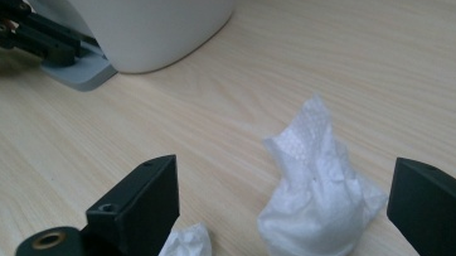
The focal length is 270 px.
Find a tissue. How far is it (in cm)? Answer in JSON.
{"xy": [326, 202], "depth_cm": 13.0}
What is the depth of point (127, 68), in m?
0.251
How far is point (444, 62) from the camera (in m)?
0.256
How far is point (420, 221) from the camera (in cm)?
8.4
